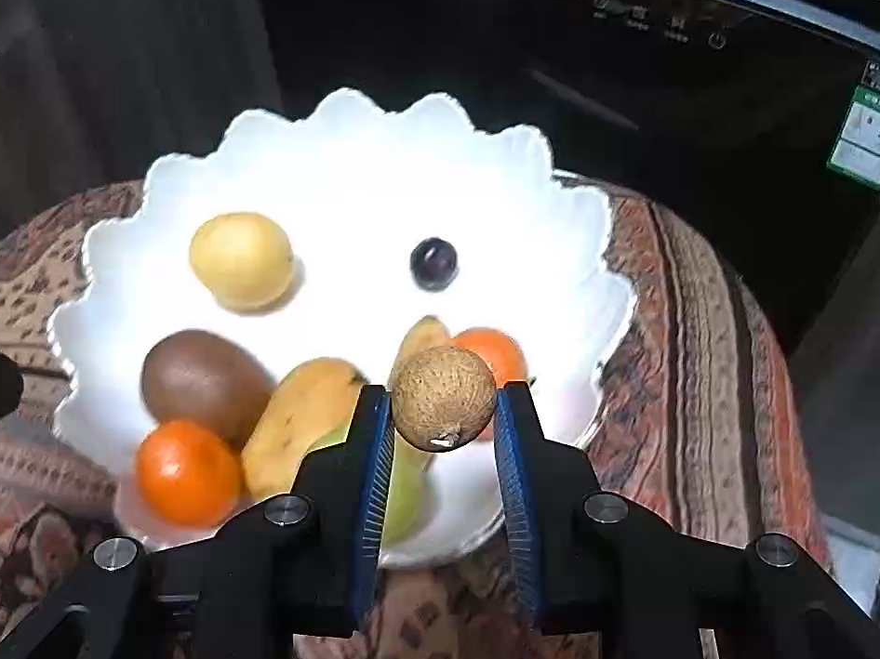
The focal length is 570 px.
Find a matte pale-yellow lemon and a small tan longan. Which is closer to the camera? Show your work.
Matte pale-yellow lemon: pixel (242, 260), depth ≈ 29.1 cm
Small tan longan: pixel (443, 399), depth ≈ 11.2 cm
Comparison: 11.2 < 29.1
Closer: small tan longan
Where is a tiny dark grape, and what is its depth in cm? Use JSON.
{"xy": [433, 260], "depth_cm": 31.1}
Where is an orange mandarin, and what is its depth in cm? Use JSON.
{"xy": [186, 468], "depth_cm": 19.7}
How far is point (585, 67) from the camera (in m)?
0.40
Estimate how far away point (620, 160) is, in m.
0.44
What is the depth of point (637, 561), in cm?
6.2
